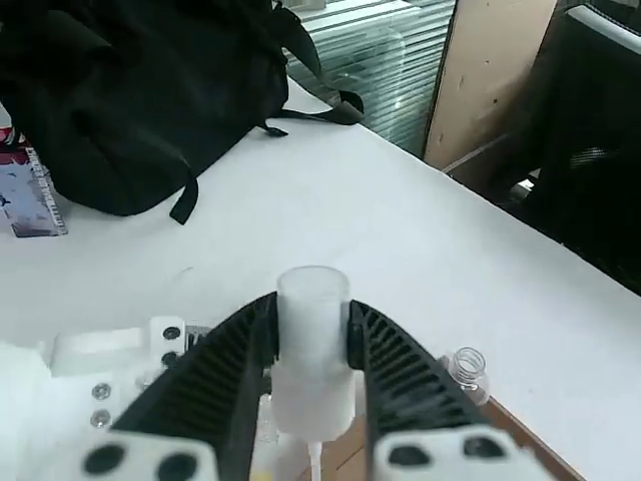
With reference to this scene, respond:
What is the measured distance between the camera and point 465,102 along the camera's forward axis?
166.8 cm

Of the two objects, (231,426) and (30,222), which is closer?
(231,426)

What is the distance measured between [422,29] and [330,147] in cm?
81.6

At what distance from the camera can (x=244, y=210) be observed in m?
0.560

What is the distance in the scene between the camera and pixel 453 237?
1.825ft

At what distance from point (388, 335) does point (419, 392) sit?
2.4 cm

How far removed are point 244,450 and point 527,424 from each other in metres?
0.361

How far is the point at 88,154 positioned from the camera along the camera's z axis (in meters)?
0.465

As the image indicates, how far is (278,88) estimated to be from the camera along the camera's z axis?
2.342ft

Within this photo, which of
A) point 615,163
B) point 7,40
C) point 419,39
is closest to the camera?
point 7,40

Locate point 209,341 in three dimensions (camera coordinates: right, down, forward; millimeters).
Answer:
(-28, 24, 108)

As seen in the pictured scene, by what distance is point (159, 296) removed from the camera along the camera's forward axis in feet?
1.479

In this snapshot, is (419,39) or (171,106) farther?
(419,39)

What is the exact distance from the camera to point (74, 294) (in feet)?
1.466

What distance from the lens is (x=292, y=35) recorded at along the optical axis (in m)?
0.720

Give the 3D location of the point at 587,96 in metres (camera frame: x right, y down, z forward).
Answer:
(0.325, -0.181, 0.571)

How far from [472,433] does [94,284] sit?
1.510 ft

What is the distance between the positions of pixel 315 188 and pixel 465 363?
14.61 inches

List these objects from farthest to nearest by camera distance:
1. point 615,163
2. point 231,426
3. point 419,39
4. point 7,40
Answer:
point 419,39, point 615,163, point 7,40, point 231,426

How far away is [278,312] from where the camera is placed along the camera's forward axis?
0.131 meters

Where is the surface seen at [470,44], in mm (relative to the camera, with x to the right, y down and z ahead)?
(460, -640, 1481)

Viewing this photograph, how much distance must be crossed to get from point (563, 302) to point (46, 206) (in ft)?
1.846

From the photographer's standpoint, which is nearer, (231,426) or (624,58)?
(231,426)
